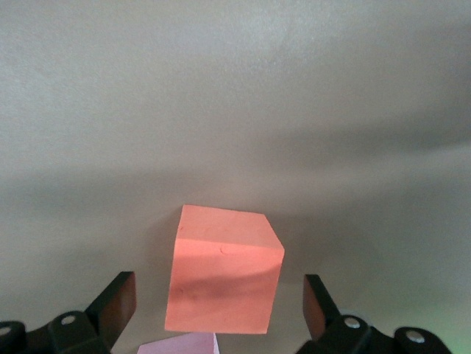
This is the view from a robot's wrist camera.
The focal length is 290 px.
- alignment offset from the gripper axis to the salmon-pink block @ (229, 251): Right: 0.6 cm / up: 2.4 cm.
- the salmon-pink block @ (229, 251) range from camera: 15.8 cm.
